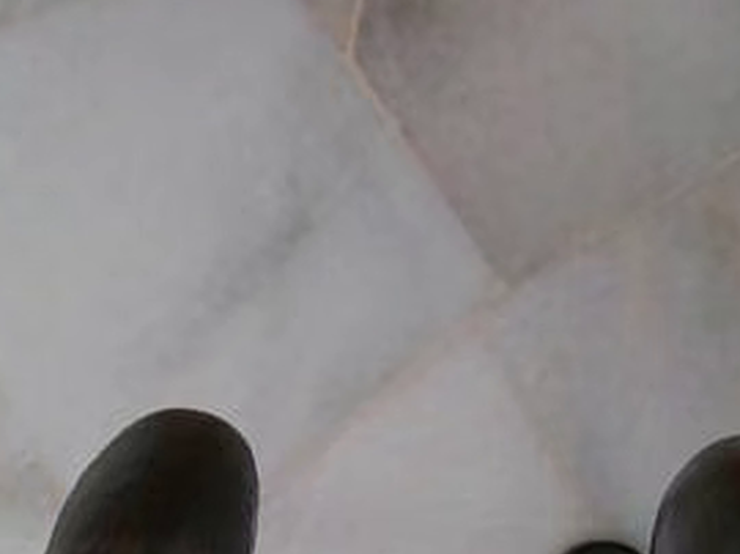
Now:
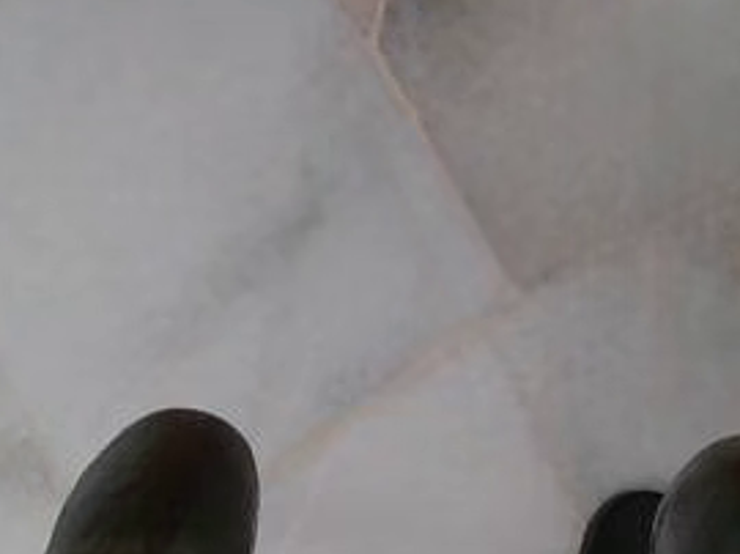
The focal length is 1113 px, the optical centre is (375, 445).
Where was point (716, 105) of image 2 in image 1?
[688, 92]
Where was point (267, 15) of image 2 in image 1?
[245, 36]
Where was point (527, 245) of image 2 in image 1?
[512, 240]
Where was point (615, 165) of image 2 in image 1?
[593, 157]
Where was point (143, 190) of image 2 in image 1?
[135, 212]
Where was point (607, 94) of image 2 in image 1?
[580, 89]
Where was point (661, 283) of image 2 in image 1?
[647, 269]
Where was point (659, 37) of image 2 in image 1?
[627, 30]
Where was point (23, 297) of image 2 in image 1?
[23, 324]
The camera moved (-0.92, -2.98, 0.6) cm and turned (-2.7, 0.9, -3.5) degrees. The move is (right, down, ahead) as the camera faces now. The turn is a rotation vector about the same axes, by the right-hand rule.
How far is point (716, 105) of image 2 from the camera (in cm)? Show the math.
In image 1: (688, 92)
Lens distortion: small
Without the rotation = (688, 92) rotated by (2.7, -0.9, 3.5) degrees = (697, 55)
Disparity in y = 55 - 105 = -50 px
Pixels from centre = 55 - 445 = -390 px
Depth = (focal length × move down - pixels from centre × move ahead) / disparity = (1113 × (-2.98) - (-390) × 0.6) / (-50) = (-3316.74 - (-234)) / (-50) = -3082.74 / (-50) = 61.7 cm
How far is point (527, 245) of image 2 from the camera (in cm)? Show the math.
In image 1: (512, 240)
Lens distortion: small
Without the rotation = (512, 240) rotated by (2.7, -0.9, 3.5) degrees = (509, 194)
Disparity in y = 194 - 245 = -51 px
Pixels from centre = 194 - 445 = -251 px
Depth = (focal length × move down - pixels from centre × move ahead) / disparity = (1113 × (-2.98) - (-251) × 0.6) / (-51) = (-3316.74 - (-150.6)) / (-51) = -3166.14 / (-51) = 62.1 cm
